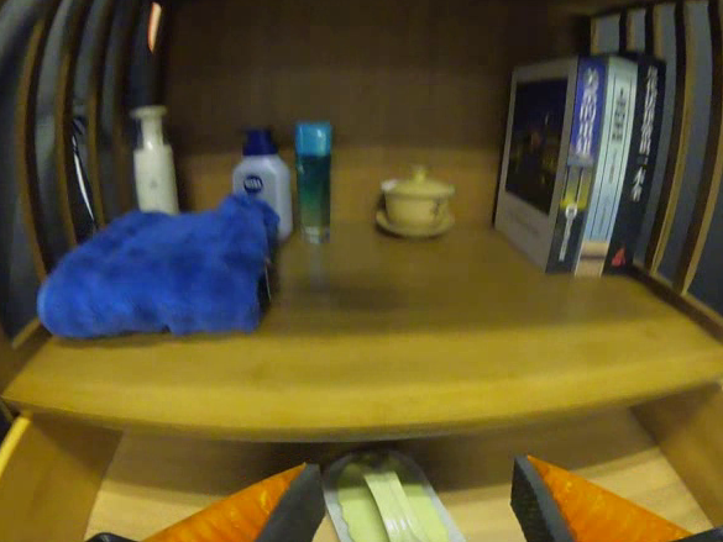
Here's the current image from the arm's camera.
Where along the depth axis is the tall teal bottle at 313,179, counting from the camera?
Estimated at 42 cm.
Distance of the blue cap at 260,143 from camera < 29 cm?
no
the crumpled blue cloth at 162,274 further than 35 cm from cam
no
